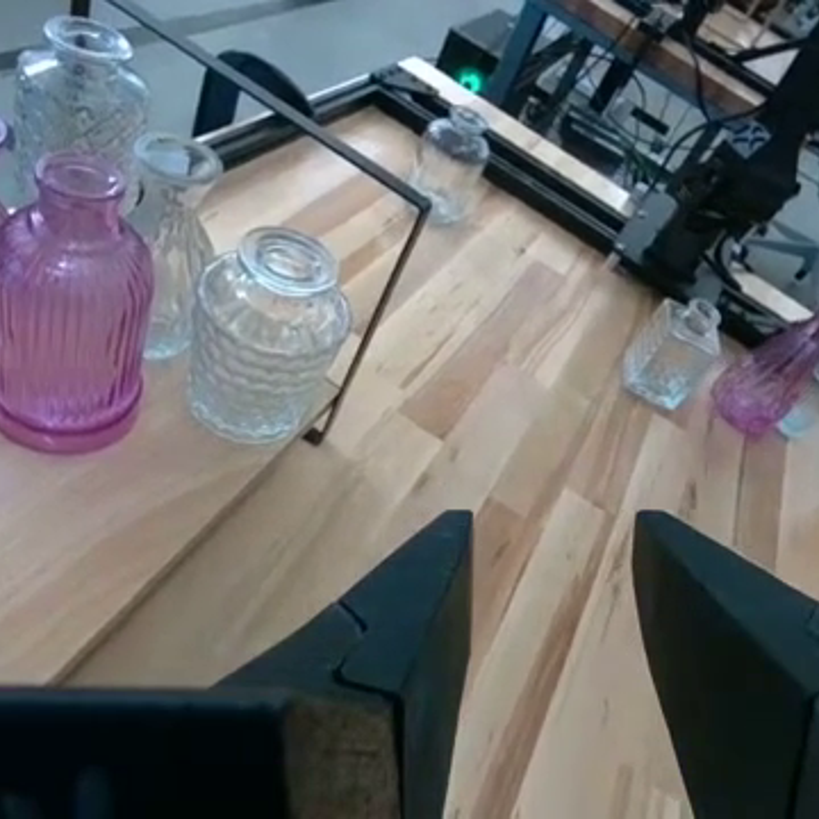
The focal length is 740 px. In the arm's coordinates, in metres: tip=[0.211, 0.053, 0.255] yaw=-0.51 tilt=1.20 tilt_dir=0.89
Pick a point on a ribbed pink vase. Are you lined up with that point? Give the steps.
Ribbed pink vase: at (69, 260)
Spot straight below the gripper: below the picture
Error right in the picture ≈ -0.135 m
Error up in the picture ≈ 0.176 m
Picture right, in the arm's axes = (cos(yaw), sin(yaw)) = (cos(-0.51), sin(-0.51)) = (0.873, -0.488)
Picture up, in the arm's axes = (-sin(yaw), cos(yaw)) = (0.488, 0.873)
Move = error right × picture right + error up × picture up = -0.135 × (0.873, -0.488) + 0.176 × (0.488, 0.873) = (-0.032, 0.220) m
Target = tip + move = (0.211, 0.053) + (-0.032, 0.220) = (0.179, 0.273) m
Distance to move = √((-0.032)² + 0.220²) = 0.222 m
Lined up (within 0.02 m)? 0.222 ≥ 0.02, so no
